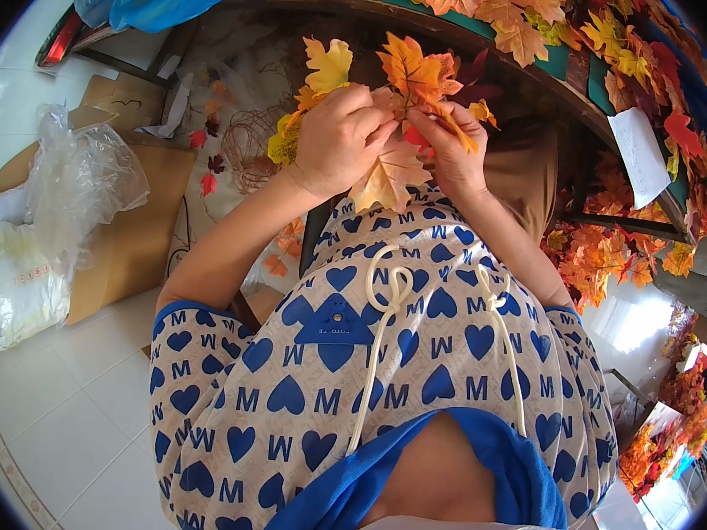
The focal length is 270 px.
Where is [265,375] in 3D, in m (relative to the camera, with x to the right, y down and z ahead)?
(-0.065, 0.081, 0.182)

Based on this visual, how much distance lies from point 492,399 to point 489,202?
0.211 meters

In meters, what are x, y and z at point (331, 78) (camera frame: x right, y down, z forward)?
(-0.026, -0.223, 0.271)

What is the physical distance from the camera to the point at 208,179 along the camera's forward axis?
1050 mm

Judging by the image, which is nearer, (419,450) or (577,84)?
(419,450)

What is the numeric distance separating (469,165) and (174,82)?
165.0 cm

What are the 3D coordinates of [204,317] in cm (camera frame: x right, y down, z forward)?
(-16.0, 5.7, 25.9)

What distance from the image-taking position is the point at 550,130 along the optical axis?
1.494 ft

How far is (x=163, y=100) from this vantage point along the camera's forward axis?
1.030 metres

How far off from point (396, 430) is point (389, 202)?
0.230 meters

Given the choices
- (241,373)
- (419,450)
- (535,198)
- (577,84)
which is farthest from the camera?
(535,198)

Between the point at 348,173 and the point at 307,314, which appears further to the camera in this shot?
the point at 348,173

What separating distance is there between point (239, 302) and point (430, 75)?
35.7 cm

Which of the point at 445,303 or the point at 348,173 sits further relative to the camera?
the point at 348,173

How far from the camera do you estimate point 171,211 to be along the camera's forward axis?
1.068m

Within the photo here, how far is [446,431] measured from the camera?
0.509ft

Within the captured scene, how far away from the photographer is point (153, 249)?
102.9 centimetres

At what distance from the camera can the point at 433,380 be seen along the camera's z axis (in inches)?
6.78

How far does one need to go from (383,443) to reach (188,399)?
0.153 m

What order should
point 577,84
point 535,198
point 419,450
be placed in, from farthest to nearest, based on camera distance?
point 535,198 → point 577,84 → point 419,450

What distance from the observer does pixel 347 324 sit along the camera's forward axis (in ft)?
0.661

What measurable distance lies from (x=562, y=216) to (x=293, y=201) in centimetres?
102.4

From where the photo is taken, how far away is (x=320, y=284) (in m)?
0.230
